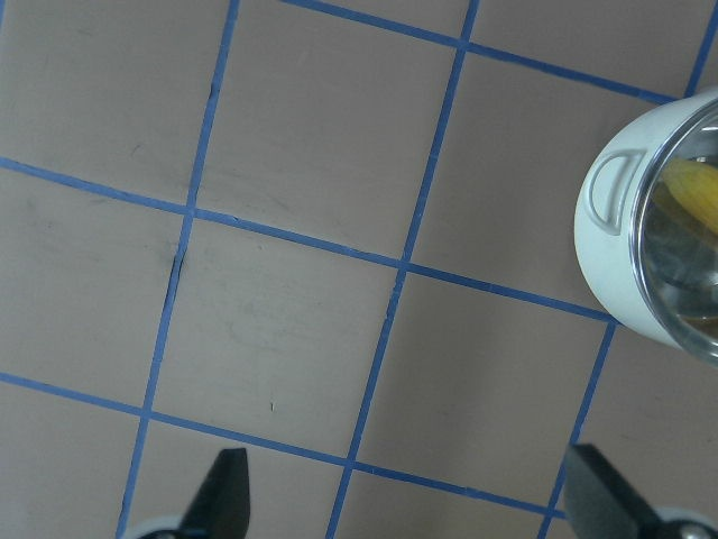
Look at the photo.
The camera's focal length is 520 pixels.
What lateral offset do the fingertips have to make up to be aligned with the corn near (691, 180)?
Around 11.3 inches right.
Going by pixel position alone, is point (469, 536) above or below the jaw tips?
In the frame, point (469, 536) is below the jaw tips.
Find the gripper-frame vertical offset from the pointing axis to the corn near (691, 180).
You'd move 4.2 inches up.
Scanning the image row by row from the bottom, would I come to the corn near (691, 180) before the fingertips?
No.
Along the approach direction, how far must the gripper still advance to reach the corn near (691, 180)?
12.7 inches from the fingertips.
